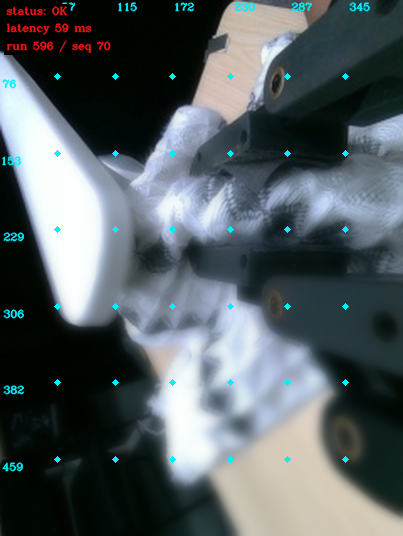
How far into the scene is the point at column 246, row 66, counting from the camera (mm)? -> 485
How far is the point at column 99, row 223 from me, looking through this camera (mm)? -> 85
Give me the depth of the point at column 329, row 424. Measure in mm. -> 62
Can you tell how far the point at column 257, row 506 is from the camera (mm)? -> 473
